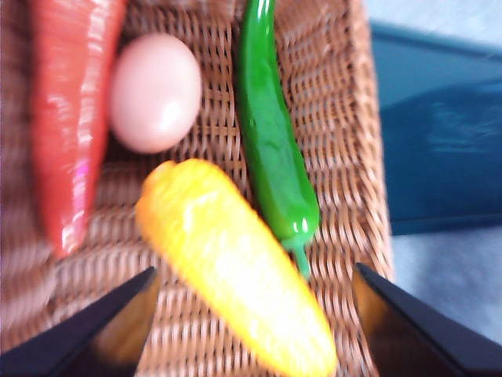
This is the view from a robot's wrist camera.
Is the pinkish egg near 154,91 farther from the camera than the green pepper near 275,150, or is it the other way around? green pepper
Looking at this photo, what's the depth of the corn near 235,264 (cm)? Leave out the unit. 16.1
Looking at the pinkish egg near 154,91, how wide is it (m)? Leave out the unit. 0.041
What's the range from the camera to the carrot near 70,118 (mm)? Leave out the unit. 154
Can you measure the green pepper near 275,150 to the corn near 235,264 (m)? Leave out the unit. 0.066
